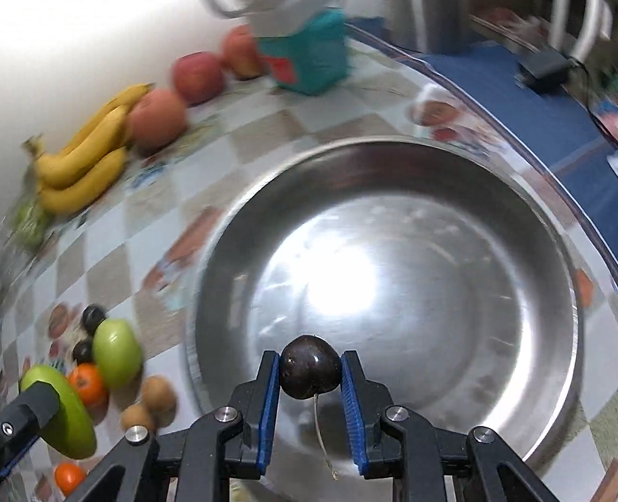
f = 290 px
Distance of pixel (419, 261) relative to pixel (280, 191) (centimetres)? Roughly is fine. 10
Looking at this photo, what's the depth of the steel bowl at (451, 243) (centimetres)? Roughly is fine. 18
How far into the scene is pixel (420, 350), counting from the camera (centimetres)? Roughly is fine. 15
